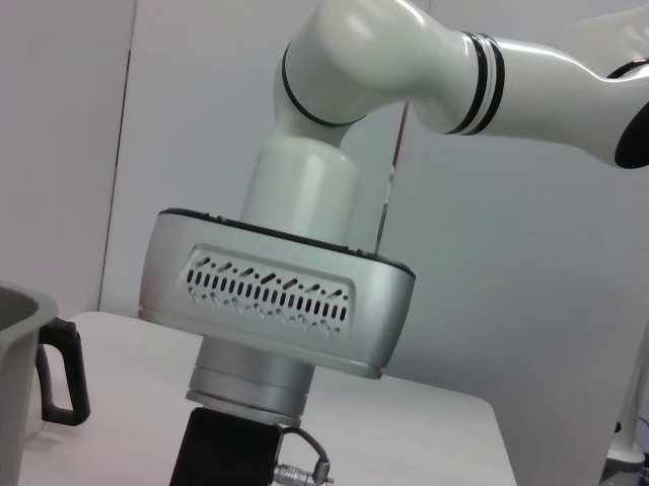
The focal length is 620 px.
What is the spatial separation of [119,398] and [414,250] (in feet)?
1.45

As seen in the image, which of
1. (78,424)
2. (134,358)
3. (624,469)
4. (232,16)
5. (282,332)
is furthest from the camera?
(624,469)

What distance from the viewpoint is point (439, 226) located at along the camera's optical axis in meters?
0.87

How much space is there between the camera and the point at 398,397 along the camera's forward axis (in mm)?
783

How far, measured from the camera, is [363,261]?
310 millimetres

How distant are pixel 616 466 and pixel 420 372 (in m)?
1.32

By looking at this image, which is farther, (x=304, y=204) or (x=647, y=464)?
(x=647, y=464)

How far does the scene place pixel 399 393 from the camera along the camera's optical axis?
0.80m

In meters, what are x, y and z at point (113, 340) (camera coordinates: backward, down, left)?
(-0.799, 0.120, 0.263)

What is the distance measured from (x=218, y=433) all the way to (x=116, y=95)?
64.1 cm

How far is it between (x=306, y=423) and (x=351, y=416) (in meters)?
0.06

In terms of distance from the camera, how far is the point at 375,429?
684 mm

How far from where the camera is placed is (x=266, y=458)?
0.34 metres

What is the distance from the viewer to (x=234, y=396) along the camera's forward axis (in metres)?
0.33

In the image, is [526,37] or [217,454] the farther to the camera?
[526,37]

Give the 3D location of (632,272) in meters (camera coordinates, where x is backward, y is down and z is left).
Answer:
(-0.857, 0.035, -0.431)

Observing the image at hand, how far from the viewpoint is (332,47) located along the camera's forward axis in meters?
0.34
